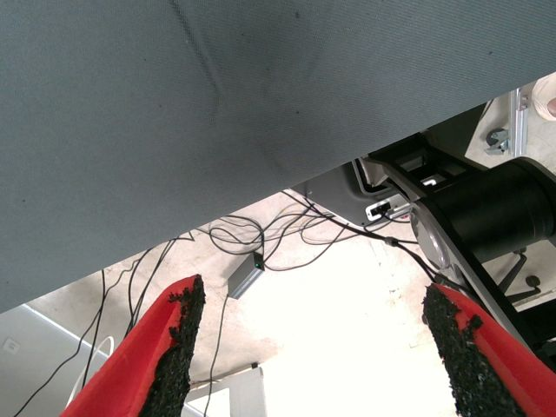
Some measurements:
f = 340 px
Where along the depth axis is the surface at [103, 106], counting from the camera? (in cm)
The depth is 15.9cm.
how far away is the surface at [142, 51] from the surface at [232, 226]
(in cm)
The distance is about 118.2cm.
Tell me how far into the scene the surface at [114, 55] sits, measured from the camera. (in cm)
Approximately 14.8cm.
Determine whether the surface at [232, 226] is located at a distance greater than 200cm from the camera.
nope
